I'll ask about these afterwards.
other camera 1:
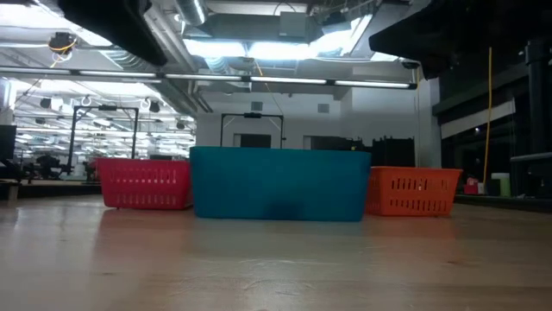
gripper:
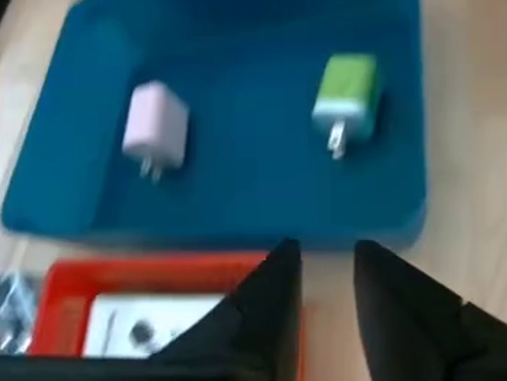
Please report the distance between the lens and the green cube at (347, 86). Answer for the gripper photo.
That's 270 millimetres.
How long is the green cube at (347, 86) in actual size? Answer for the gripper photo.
My estimate is 59 millimetres.
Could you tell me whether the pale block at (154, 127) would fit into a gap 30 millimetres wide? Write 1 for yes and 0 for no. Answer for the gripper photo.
0
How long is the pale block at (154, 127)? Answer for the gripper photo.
About 62 millimetres.
